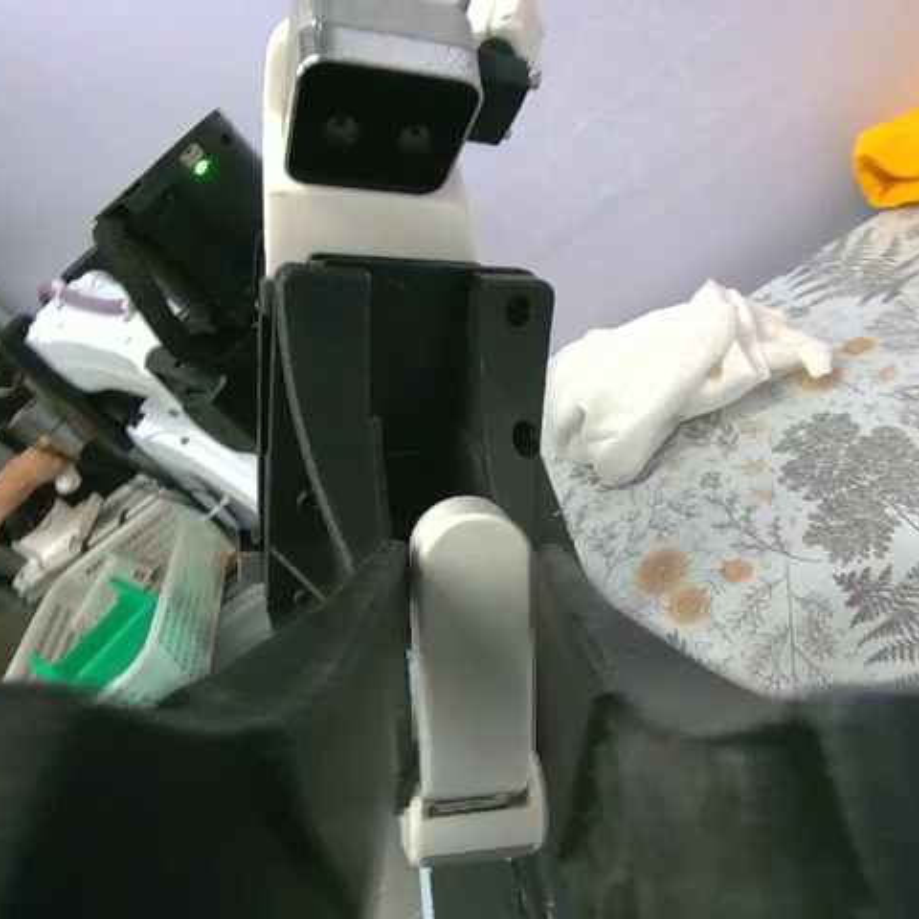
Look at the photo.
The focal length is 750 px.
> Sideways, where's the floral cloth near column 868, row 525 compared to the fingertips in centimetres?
right by 25.1
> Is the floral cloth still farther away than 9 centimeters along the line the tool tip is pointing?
Yes.
